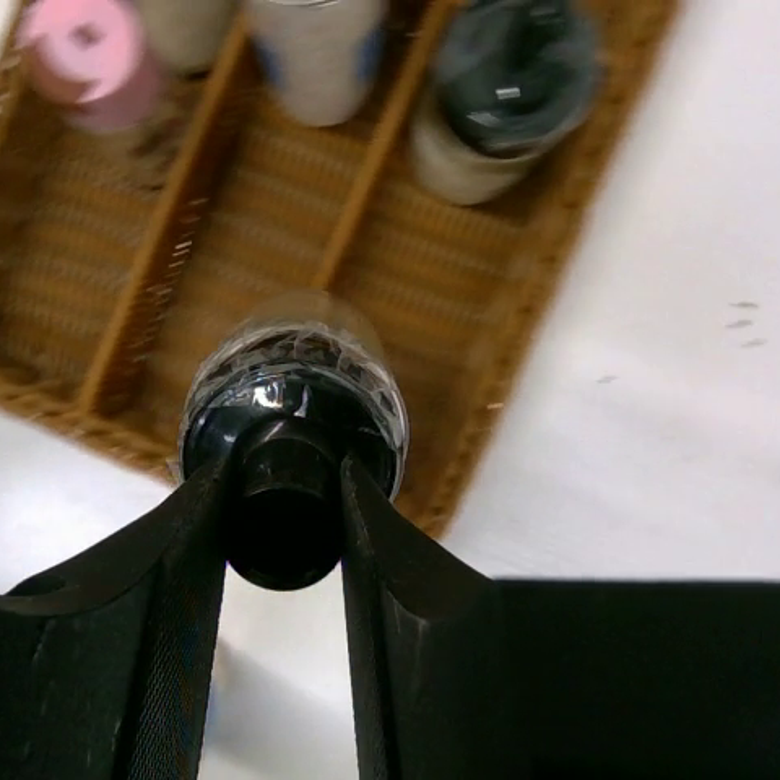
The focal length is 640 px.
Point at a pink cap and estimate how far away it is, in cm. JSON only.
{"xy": [91, 64], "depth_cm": 25.2}
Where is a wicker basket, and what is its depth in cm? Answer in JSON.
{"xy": [77, 291], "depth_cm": 36.8}
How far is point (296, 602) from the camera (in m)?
0.38
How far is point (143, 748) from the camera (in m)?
0.07
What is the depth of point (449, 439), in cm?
32.8
